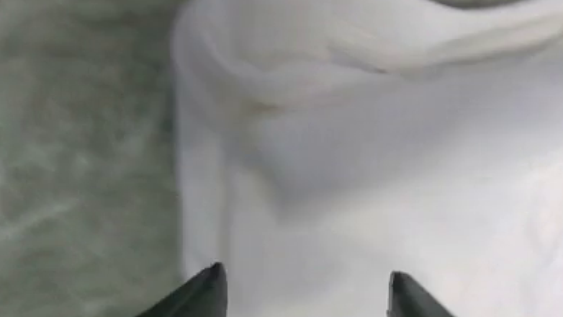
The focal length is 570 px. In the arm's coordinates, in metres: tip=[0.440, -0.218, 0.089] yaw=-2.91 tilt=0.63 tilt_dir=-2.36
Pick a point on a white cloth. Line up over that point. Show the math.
White cloth: pixel (435, 121)
Going straight down, the gripper lands at: (205, 170)
Offset right in the image ≈ 0.085 m
Offset up in the image ≈ 0.009 m
Image right, in the arm's axes = (cos(yaw), sin(yaw)) = (cos(-2.91), sin(-2.91)) = (-0.973, -0.230)
Image up, in the arm's axes = (-sin(yaw), cos(yaw)) = (0.230, -0.973)
Move = offset right · image right + offset up · image up = 0.085 · (-0.973, -0.230) + 0.009 · (0.230, -0.973) = (-0.081, -0.028) m
Target = tip + move = (0.440, -0.218) + (-0.081, -0.028) = (0.359, -0.246) m
Distance to move = √((-0.081)² + (-0.028)²) = 0.086 m
Lined up before the move (within 0.02 m)? 0.086 ≥ 0.02, so no
